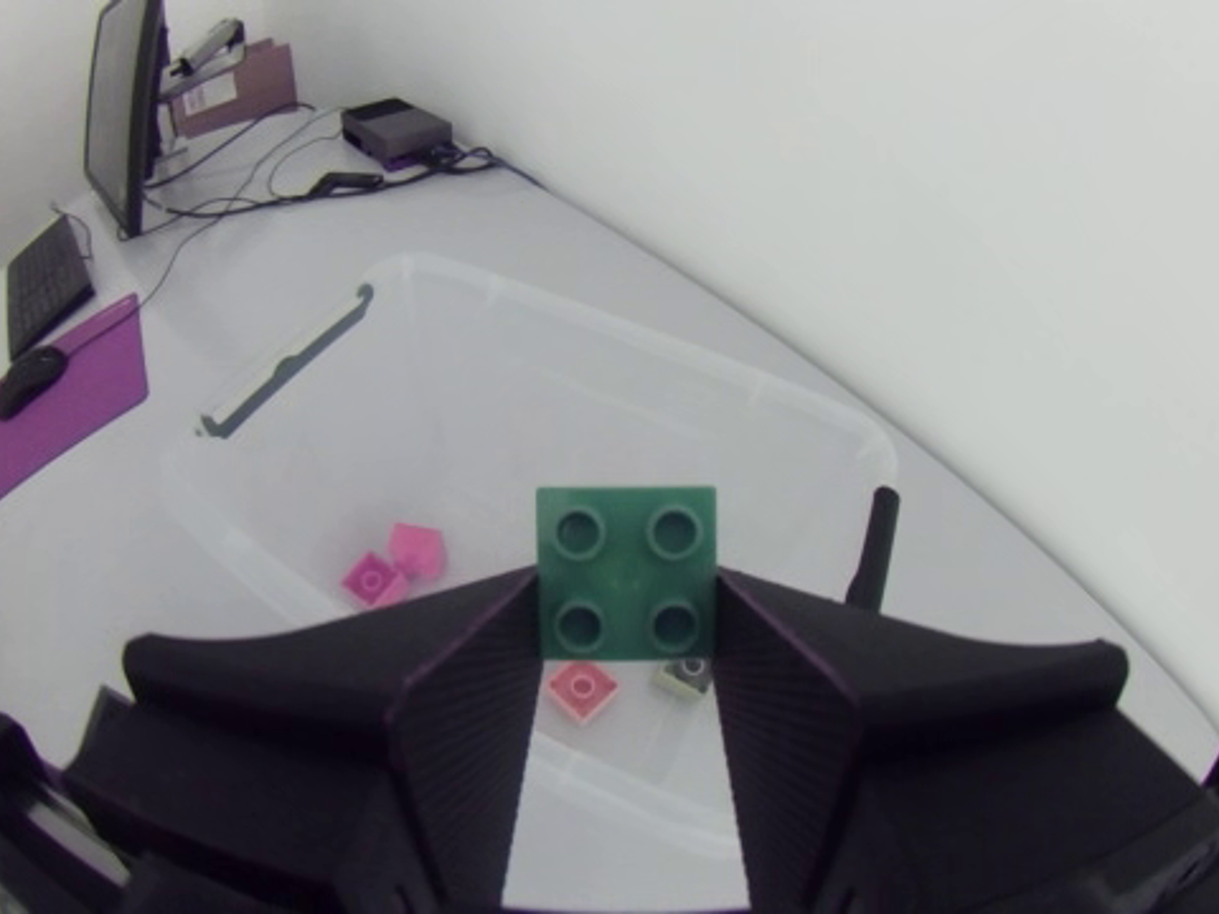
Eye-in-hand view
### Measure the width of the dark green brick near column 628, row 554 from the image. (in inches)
About 1.2 in.

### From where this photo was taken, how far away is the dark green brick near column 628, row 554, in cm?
9.7 cm.

